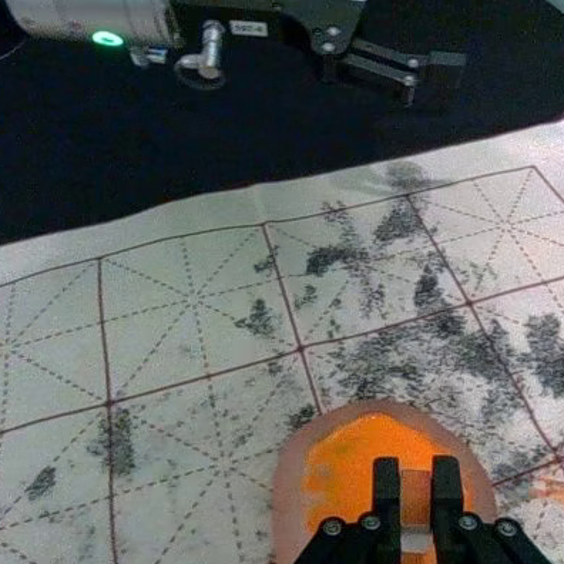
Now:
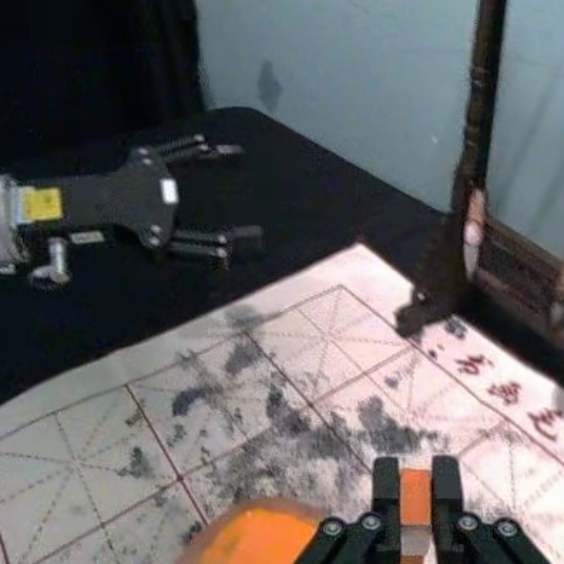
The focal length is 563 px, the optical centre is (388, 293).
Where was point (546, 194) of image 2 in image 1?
out of view
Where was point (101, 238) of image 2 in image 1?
[265, 33]
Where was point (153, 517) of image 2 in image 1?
[262, 385]
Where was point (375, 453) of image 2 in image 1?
[536, 388]
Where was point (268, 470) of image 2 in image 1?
[403, 369]
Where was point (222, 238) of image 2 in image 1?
[414, 61]
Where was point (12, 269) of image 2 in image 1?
[162, 57]
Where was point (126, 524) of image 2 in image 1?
[232, 384]
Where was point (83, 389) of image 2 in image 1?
[217, 218]
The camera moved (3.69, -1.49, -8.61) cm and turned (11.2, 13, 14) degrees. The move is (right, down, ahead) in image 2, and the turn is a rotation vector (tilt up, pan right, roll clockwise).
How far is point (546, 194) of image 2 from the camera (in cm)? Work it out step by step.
Same point in image 1: out of view, so can't triangulate
Depth by eye ≈ 49.3 cm
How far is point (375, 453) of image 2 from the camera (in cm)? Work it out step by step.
Same point in image 1: (536, 388)
Lens distortion: small
Without the rotation = (536, 388) rotated by (-11.2, -13, -14) degrees = (442, 475)
Parallax in x = 442 − 375 = 67 px
Pixels from centre = 442 − 388 = 54 px
Depth = (focal length × move right − pixels from centre × move ahead) ÷ parallax = (563 × 3.69 − 54 × (-8.61)) ÷ 67 = (2077.47 − (-464.94)) ÷ 67 = 2542.41 ÷ 67 = 37.9 cm
